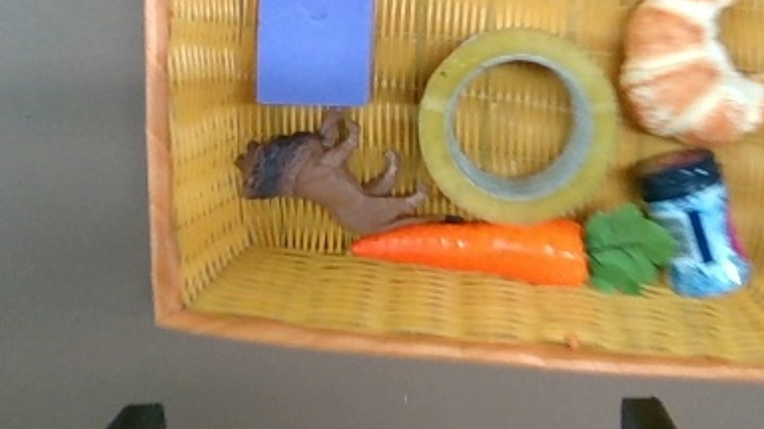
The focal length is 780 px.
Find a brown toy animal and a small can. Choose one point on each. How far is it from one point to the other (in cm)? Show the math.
Brown toy animal: at (318, 176), depth ≈ 45.3 cm
Small can: at (701, 230), depth ≈ 43.9 cm
Offset across the image ≈ 22.2 cm
Depth offset = 45.3 - 43.9 = 1.4 cm
Straight-line distance = √(offset across the image² + depth offset²) = √(22.2² + 1.4²) = 22.2 cm
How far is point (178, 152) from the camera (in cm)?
42.5
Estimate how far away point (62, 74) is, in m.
0.48
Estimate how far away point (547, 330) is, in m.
0.45
